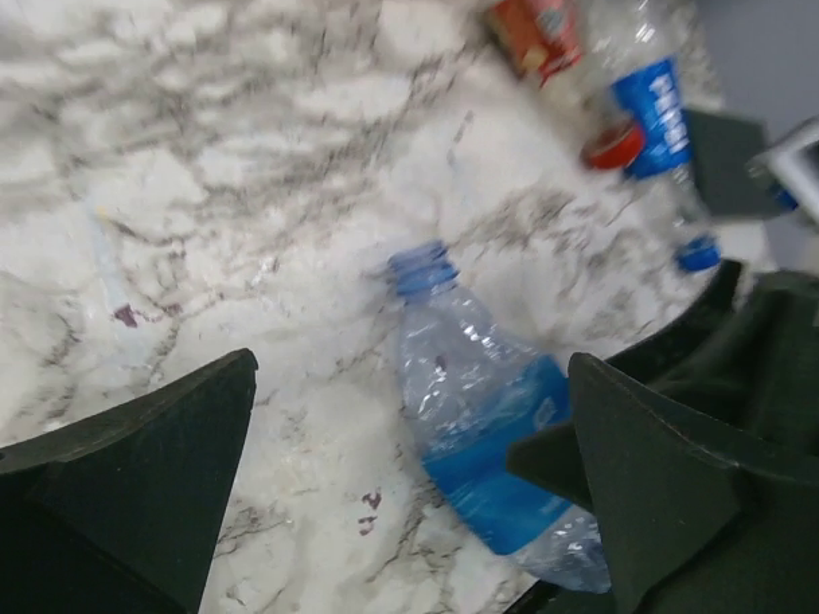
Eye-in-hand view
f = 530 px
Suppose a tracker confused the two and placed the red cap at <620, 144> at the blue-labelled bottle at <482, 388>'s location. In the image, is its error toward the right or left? Left.
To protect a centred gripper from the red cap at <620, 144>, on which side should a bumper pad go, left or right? Right.
